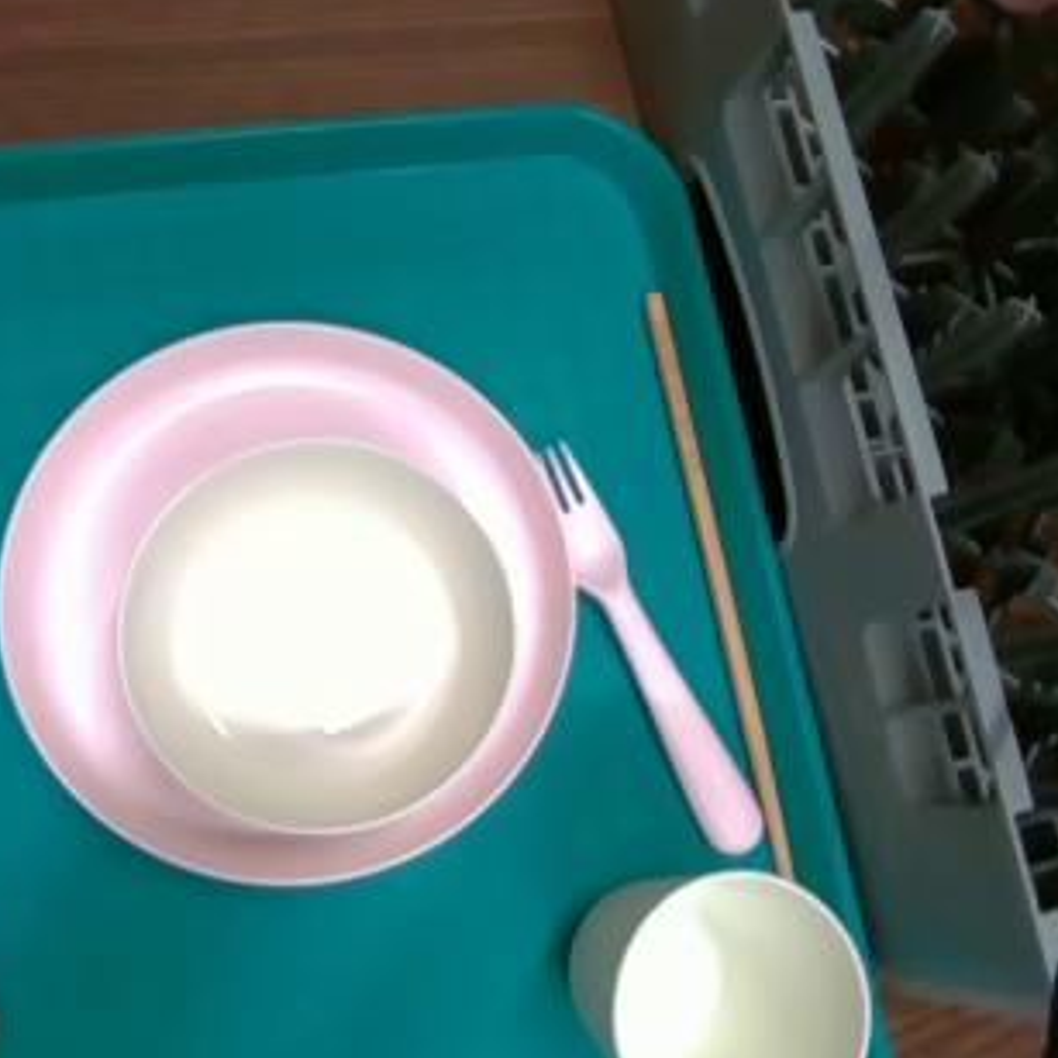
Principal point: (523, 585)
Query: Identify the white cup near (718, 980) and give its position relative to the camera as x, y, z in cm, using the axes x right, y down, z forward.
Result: 6.5, 13.0, 36.9
